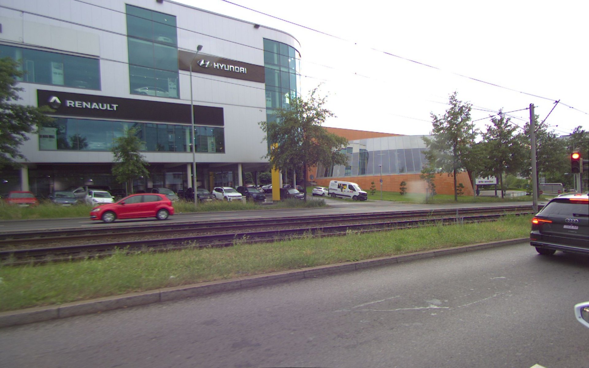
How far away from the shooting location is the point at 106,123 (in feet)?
96.4

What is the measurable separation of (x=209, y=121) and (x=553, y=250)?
3276 centimetres

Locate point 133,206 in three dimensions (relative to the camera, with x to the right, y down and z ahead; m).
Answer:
(-8.39, 1.00, 15.56)

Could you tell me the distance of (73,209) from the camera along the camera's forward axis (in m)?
19.4

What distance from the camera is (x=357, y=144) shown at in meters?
61.3

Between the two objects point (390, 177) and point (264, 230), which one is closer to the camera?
point (264, 230)

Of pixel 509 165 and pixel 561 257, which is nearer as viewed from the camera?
pixel 561 257

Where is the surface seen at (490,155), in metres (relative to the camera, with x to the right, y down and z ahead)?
(30.17, -4.59, 46.90)

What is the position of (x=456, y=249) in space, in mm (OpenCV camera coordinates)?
(3751, 1441, 7119)

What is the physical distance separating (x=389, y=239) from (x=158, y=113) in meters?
30.5

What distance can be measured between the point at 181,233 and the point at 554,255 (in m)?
9.71

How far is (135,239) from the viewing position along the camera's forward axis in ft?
26.6

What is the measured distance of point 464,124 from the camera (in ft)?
126

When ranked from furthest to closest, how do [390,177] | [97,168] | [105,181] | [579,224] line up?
[390,177]
[97,168]
[105,181]
[579,224]

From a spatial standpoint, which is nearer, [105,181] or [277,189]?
[277,189]

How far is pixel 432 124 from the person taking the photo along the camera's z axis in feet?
144

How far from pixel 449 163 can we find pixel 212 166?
37568mm

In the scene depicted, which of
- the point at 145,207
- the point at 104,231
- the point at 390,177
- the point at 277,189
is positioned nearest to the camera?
the point at 104,231

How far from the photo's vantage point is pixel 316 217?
1523cm

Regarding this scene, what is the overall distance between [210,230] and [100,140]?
2514 cm

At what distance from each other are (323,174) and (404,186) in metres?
17.1

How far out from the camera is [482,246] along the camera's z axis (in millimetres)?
7588

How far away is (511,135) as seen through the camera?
46.6 m
